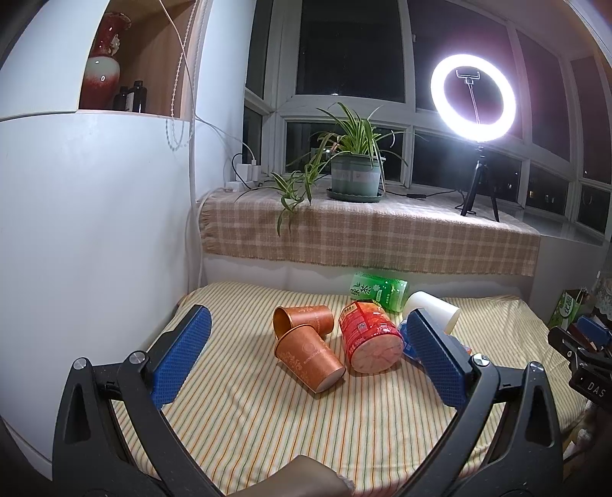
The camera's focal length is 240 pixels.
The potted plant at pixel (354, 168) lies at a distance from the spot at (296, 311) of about 364 mm.
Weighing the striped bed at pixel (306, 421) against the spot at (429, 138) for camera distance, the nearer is the striped bed at pixel (306, 421).
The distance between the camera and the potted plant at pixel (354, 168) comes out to 540 mm.
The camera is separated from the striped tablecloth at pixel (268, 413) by 235 mm.
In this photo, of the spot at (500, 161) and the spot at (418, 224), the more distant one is the spot at (500, 161).
